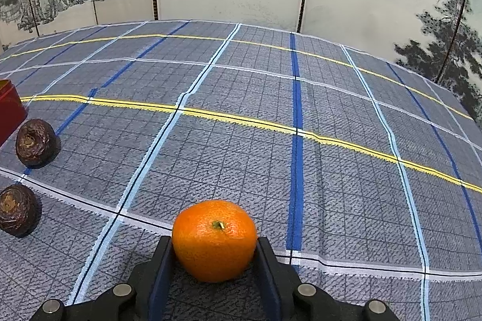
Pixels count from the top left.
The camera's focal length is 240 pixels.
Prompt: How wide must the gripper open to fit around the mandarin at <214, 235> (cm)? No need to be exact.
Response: Something like 4 centimetres.

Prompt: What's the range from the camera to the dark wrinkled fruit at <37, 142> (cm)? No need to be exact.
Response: The camera is 16 centimetres from the dark wrinkled fruit at <37, 142>.

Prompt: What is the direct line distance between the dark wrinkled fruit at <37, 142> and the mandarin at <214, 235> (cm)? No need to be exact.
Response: 16 centimetres

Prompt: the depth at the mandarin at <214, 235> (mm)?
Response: Close to 99 millimetres.

